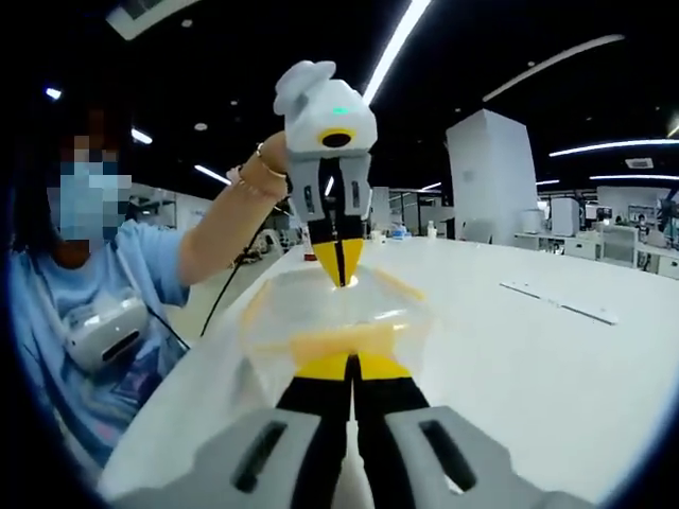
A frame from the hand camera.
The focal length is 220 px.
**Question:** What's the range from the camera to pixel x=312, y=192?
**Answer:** 196 mm

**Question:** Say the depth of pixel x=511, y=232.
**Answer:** 2513 mm

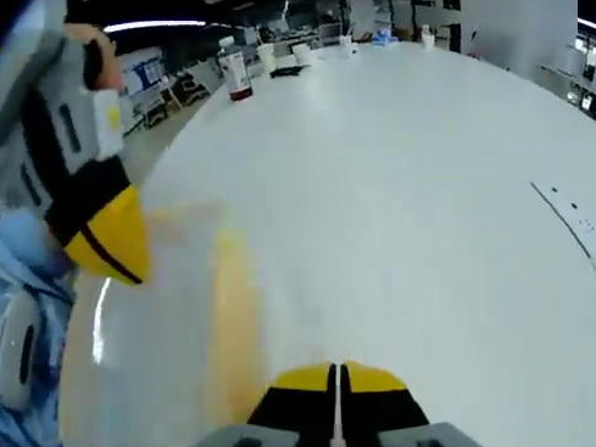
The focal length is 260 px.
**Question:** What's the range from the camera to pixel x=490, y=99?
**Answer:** 416 mm

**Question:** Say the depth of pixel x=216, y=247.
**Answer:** 250 mm

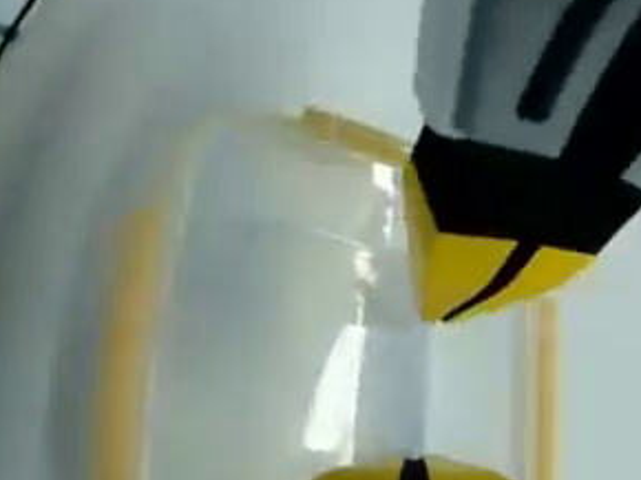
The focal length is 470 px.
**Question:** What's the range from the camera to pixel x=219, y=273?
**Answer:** 203 mm

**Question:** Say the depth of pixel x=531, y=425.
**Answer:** 226 mm

